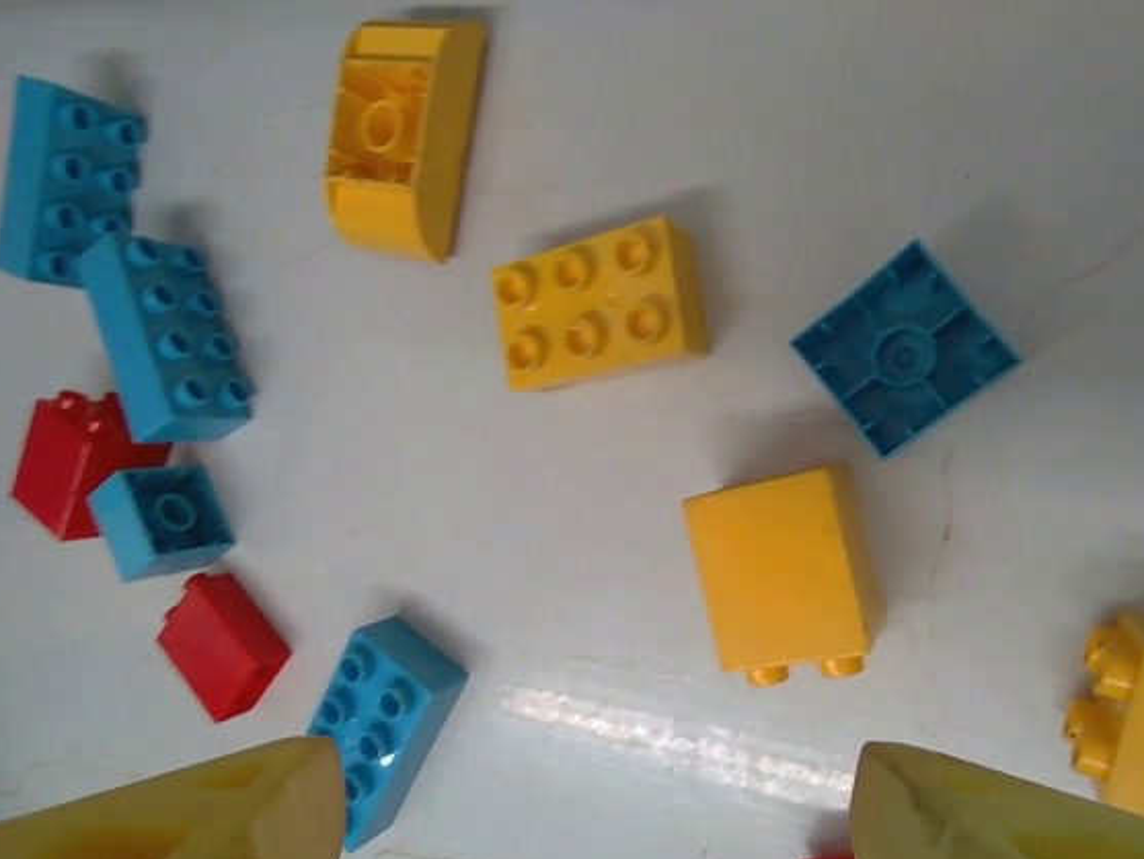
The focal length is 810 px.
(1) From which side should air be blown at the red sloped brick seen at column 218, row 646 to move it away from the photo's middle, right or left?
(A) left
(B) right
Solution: B
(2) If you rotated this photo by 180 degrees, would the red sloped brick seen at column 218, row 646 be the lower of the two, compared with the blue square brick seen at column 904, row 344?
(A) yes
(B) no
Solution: B
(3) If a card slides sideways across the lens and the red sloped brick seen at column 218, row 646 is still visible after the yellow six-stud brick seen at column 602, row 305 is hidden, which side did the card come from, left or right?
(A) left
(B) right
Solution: B
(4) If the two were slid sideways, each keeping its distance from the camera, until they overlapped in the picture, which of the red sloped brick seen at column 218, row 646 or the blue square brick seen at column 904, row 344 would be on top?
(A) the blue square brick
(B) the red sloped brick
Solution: A
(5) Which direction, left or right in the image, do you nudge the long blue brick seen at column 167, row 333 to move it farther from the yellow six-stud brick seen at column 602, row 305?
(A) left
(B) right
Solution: A
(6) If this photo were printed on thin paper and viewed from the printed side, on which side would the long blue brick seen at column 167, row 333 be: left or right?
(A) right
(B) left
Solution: B
